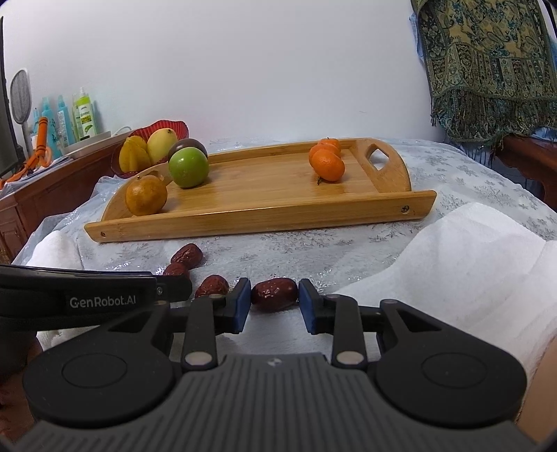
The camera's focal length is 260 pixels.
Query: After exchanging the two side halves of this picture, would the right half contain the green apple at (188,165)?
Result: yes
Query: Is a rightward sweep from the image centre the one that risks meeting the green apple?
Result: no
